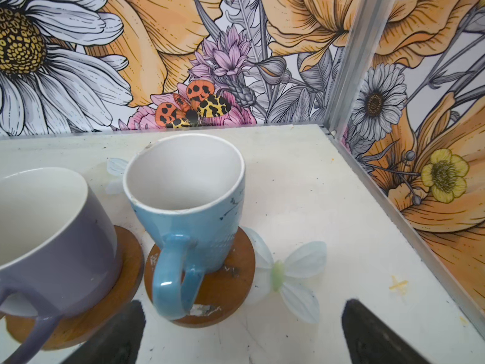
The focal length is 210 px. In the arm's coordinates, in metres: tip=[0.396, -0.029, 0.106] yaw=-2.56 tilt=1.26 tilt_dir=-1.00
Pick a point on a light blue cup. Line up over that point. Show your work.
Light blue cup: at (184, 179)
Going straight down, the gripper lands at: (239, 360)
Offset right in the image ≈ -0.050 m
Offset up in the image ≈ 0.112 m
Image right, in the arm's axes = (cos(yaw), sin(yaw)) = (cos(-2.56), sin(-2.56)) = (-0.836, -0.549)
Image up, in the arm's axes = (-sin(yaw), cos(yaw)) = (0.549, -0.836)
Move = offset right × image right + offset up × image up = -0.050 × (-0.836, -0.549) + 0.112 × (0.549, -0.836) = (0.103, -0.066) m
Target = tip + move = (0.396, -0.029) + (0.103, -0.066) = (0.499, -0.095) m
Distance to move = √(0.103² + (-0.066)²) = 0.122 m
Lined up already (within 0.02 m)? 0.122 ≥ 0.02, so no
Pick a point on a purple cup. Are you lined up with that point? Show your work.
Purple cup: at (36, 253)
Going straight down, the gripper lands at: (239, 360)
Offset right in the image ≈ -0.118 m
Offset up in the image ≈ 0.033 m
Image right, in the arm's axes = (cos(yaw), sin(yaw)) = (cos(-2.56), sin(-2.56)) = (-0.836, -0.549)
Image up, in the arm's axes = (-sin(yaw), cos(yaw)) = (0.549, -0.836)
Move = offset right × image right + offset up × image up = -0.118 × (-0.836, -0.549) + 0.033 × (0.549, -0.836) = (0.117, 0.037) m
Target = tip + move = (0.396, -0.029) + (0.117, 0.037) = (0.513, 0.008) m
Distance to move = √(0.117² + 0.037²) = 0.123 m
Lined up (within 0.02 m)? 0.123 ≥ 0.02, so no
